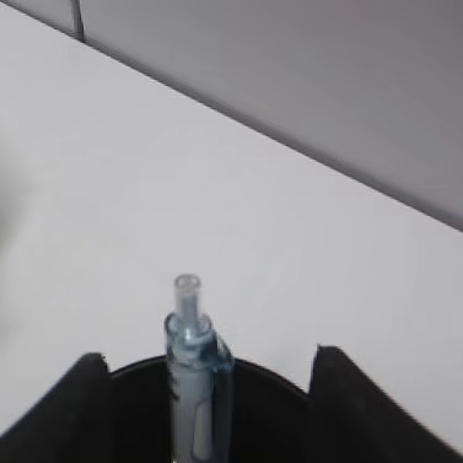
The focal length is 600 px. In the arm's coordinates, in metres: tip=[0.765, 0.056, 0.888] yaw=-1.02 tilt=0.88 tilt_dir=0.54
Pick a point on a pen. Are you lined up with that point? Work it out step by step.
Pen: pixel (194, 456)
Where the gripper would land if it went straight down: (213, 417)
Error right in the picture ≈ -0.004 m
Error up in the picture ≈ -0.007 m
Picture right, in the arm's axes = (cos(yaw), sin(yaw)) = (cos(-1.02), sin(-1.02)) = (0.523, -0.852)
Picture up, in the arm's axes = (-sin(yaw), cos(yaw)) = (0.852, 0.523)
Move = error right × picture right + error up × picture up = -0.004 × (0.523, -0.852) + (-0.007) × (0.852, 0.523) = (-0.008, 0.000) m
Goal = tip + move = (0.765, 0.056) + (-0.008, 0.000) = (0.757, 0.056) m
Distance to move = √((-0.008)² + 0.000²) = 0.008 m
Lined up (within 0.02 m)? 0.008 < 0.02, so yes
